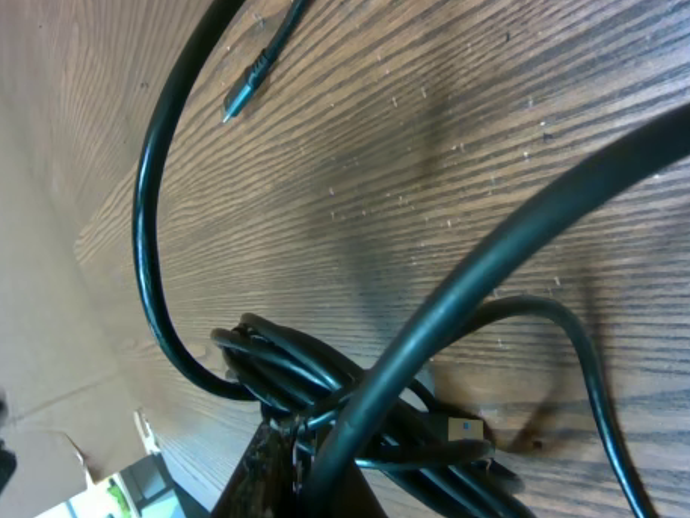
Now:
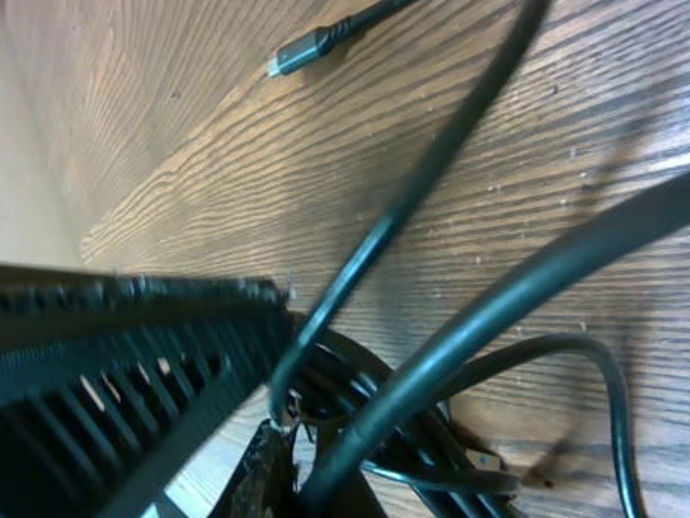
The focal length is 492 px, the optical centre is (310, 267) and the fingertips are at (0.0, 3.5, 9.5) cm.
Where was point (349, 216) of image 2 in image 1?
[321, 191]
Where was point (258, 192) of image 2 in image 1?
[233, 176]
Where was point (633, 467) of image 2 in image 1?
[615, 420]
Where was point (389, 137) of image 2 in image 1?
[351, 105]
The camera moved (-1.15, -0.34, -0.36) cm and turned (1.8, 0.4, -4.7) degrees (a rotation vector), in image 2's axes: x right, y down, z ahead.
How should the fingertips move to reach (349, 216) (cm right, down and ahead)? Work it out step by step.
Same point in image 1: (321, 191)
Lens distortion: small
Corrected for the turn = (321, 191) rotated by (-1.8, -0.4, 4.7) degrees = (323, 208)
Shift in x = 323 - 349 = -26 px
Pixels from centre = 323 - 310 = 13 px
Depth = (focal length * move right - pixels from centre * move ahead) / shift = (492 * (-1.15) - 13 * (-0.36)) / (-26) = (-565.8 - (-4.68)) / (-26) = -561.12 / (-26) = 21.6 cm
Right of the camera = (x - centre x) * depth / focal length = (349 - 310) * 21.6 / 492 = 1.7 cm
Down from the camera = (y - centre y) * depth / focal length = (216 - 267) * 21.6 / 492 = -2.2 cm
Offset = (right, down, depth) - fingertips = (1.7, -2.2, 21.6) - (0.0, 3.5, 9.5) = (1.7, -5.7, 12.1) cm
Between the fingers? no
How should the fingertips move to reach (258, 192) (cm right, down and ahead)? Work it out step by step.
Same point in image 1: (233, 176)
Lens distortion: small
Corrected for the turn = (233, 176) rotated by (-1.8, -0.4, 4.7) degrees = (237, 186)
Shift in x = 237 - 258 = -21 px
Pixels from centre = 237 - 310 = -73 px
Depth = (focal length * move right - pixels from centre * move ahead) / shift = (492 * (-1.15) - (-73) * (-0.36)) / (-21) = (-565.8 - 26.28) / (-21) = -592.08 / (-21) = 28.2 cm
Right of the camera = (x - centre x) * depth / focal length = (258 - 310) * 28.2 / 492 = -3.0 cm
Down from the camera = (y - centre y) * depth / focal length = (192 - 267) * 28.2 / 492 = -4.3 cm
Offset = (right, down, depth) - fingertips = (-3.0, -4.3, 28.2) - (0.0, 3.5, 9.5) = (-3.0, -7.8, 18.7) cm
Between the fingers? no
